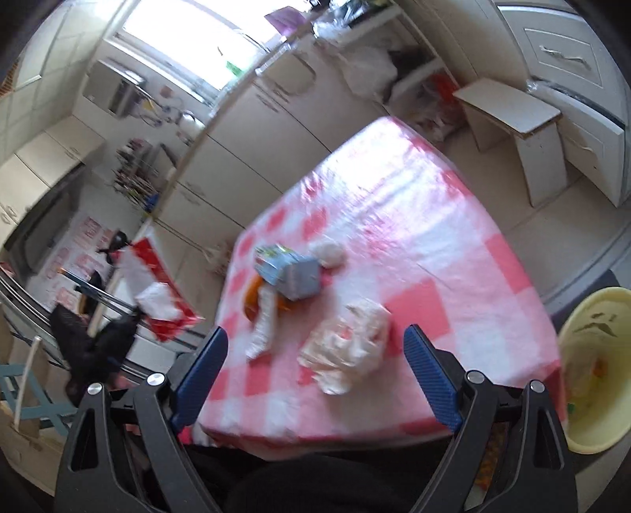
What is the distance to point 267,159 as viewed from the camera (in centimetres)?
118.6

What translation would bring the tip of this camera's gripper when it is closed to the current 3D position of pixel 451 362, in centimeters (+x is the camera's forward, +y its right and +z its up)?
(-4.9, 5.3, -0.2)

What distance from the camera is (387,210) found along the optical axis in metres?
0.283

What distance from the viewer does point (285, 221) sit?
0.490m

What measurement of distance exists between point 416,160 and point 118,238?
181.8cm

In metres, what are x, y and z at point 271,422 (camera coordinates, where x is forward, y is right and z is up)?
(0.229, -0.050, -0.178)

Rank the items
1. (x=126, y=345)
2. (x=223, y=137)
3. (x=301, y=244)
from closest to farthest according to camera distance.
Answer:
(x=126, y=345) < (x=301, y=244) < (x=223, y=137)

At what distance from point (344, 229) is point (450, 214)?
0.493ft

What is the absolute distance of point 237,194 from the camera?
52.53 inches

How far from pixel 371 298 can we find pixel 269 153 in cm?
114.9

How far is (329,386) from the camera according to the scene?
7.04 inches

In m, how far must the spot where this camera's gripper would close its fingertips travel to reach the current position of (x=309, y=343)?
0.085

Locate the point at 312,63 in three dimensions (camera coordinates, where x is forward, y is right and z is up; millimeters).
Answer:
(799, -15, 887)

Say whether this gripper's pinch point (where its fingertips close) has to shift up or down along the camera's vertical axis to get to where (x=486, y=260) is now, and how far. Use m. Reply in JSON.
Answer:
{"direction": "up", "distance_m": 0.040}

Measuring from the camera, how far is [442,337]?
0.524 ft

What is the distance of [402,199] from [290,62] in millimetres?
883

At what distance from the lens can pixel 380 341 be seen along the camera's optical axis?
186mm

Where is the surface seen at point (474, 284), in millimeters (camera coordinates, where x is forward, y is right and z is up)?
(160, 124, -15)

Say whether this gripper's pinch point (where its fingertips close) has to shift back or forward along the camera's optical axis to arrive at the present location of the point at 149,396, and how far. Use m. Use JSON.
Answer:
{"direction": "back", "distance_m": 0.071}

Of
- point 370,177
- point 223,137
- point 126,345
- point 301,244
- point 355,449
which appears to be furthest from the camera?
point 223,137

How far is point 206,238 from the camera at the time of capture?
1552 millimetres

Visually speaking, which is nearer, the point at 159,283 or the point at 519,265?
the point at 519,265

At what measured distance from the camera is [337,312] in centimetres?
25.8

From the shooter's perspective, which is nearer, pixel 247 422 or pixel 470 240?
pixel 470 240

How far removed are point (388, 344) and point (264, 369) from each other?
0.177 meters

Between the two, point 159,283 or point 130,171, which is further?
point 130,171

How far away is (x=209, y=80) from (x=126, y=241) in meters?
1.301
